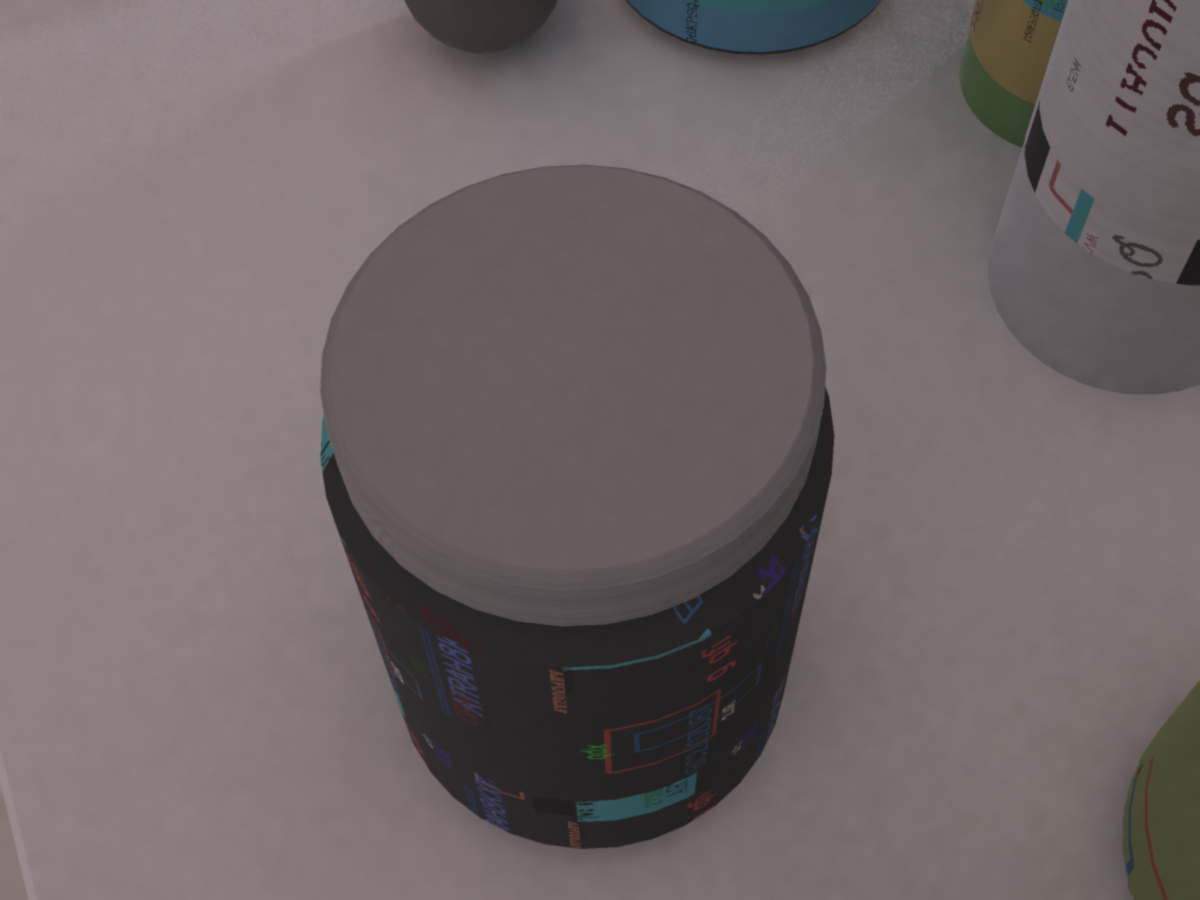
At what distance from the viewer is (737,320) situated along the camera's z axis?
0.221m

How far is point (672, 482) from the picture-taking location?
0.208m

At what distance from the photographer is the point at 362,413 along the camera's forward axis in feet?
0.704

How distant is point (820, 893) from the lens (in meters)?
0.293

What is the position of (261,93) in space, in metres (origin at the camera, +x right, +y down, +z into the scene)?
(-0.083, -0.087, 0.392)

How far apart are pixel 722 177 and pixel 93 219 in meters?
0.147

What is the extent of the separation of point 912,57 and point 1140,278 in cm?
10.7

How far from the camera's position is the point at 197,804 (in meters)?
0.304

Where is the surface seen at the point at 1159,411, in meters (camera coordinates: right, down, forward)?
(0.119, -0.008, 0.343)

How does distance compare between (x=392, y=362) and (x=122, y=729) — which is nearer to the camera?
(x=392, y=362)

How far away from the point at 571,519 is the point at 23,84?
0.834 feet

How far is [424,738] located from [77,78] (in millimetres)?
208

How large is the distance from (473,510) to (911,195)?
0.655 feet

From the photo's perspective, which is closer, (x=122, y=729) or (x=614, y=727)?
(x=614, y=727)

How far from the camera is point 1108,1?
0.274 metres

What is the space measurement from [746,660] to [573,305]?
0.196 feet

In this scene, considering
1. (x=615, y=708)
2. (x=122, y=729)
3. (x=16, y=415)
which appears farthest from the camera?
(x=16, y=415)

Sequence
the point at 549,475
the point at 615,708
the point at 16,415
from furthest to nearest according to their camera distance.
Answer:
the point at 16,415 → the point at 615,708 → the point at 549,475

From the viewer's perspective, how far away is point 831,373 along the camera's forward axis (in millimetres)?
349

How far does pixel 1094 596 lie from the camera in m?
0.322

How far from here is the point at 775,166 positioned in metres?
0.378

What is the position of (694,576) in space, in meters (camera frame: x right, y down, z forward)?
(0.012, 0.016, 0.208)

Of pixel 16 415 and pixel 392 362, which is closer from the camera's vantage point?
pixel 392 362
